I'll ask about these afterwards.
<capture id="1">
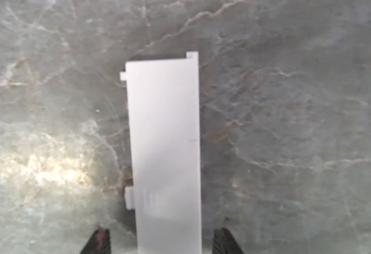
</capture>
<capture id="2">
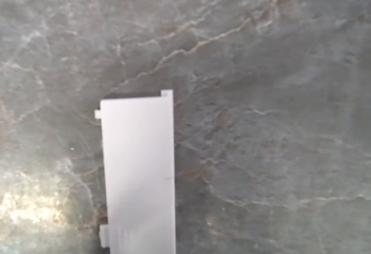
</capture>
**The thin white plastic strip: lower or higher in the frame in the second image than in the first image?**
Lower

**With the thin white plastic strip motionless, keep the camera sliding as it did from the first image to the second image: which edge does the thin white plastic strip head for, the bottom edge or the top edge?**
The bottom edge

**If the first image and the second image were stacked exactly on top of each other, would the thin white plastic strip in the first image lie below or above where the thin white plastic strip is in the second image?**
Above

